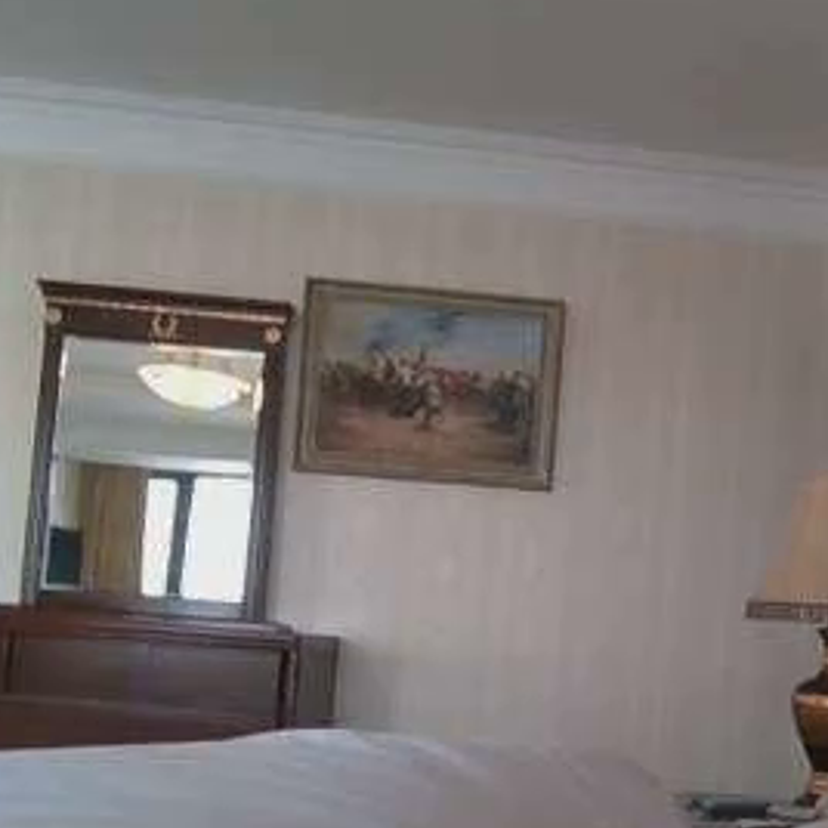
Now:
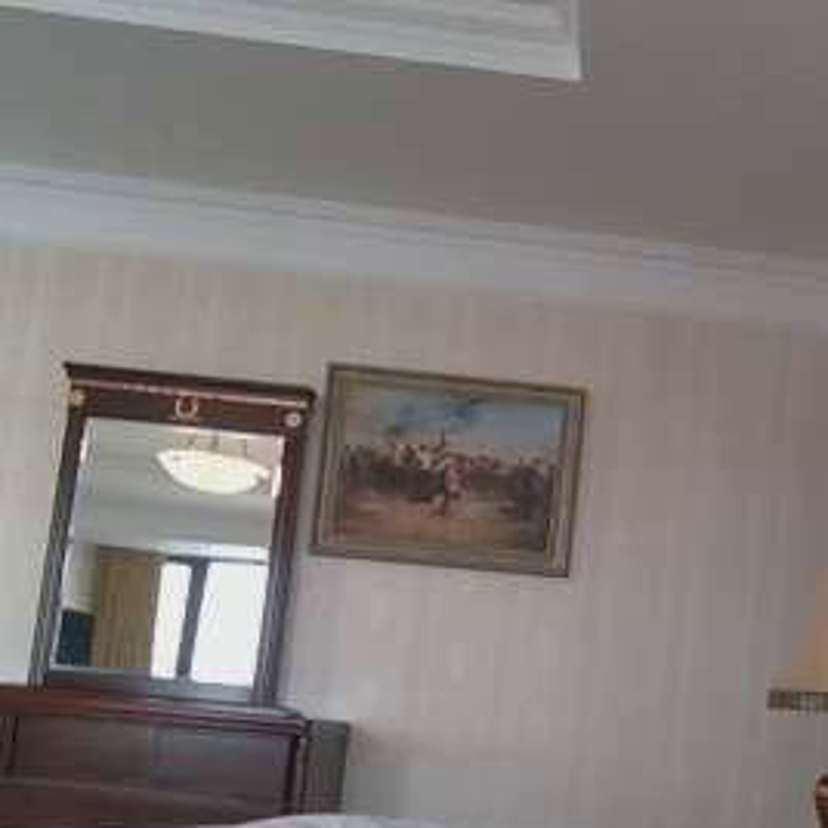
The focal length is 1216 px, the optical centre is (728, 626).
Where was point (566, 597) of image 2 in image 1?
[550, 510]
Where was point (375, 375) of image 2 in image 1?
[353, 289]
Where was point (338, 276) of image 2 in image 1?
[312, 188]
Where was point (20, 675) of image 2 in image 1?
[12, 594]
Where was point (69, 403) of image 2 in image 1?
[46, 321]
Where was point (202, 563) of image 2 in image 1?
[188, 479]
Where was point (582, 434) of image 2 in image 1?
[562, 346]
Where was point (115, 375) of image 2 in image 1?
[91, 292]
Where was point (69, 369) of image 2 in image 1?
[44, 286]
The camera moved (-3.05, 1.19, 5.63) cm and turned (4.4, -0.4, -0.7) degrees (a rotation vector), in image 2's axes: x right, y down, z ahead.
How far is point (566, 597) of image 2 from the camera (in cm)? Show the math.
Match in image 1: (550, 510)
Lens distortion: small
With the camera's turn undone = (550, 510) rotated by (-4.4, 0.4, 0.7) degrees = (560, 602)
Parallax in x = 560 − 566 = -6 px, too small to triangulate
Estimated depth ≈ 369.9 cm
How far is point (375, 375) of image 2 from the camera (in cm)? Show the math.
Match in image 1: (353, 289)
Lens distortion: small
With the camera's turn undone = (353, 289) rotated by (-4.4, 0.4, 0.7) degrees = (372, 384)
Parallax in y = 384 − 375 = 9 px, too small to triangulate
Estimated depth ≈ 368.8 cm
